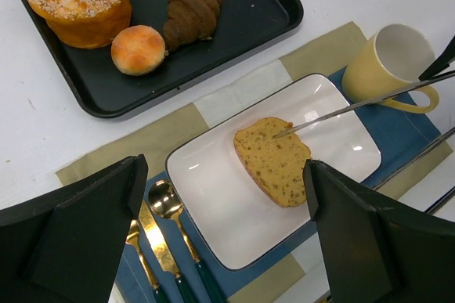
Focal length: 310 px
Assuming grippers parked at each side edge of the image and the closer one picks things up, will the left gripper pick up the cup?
no
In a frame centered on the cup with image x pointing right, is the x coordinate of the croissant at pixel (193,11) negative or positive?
negative
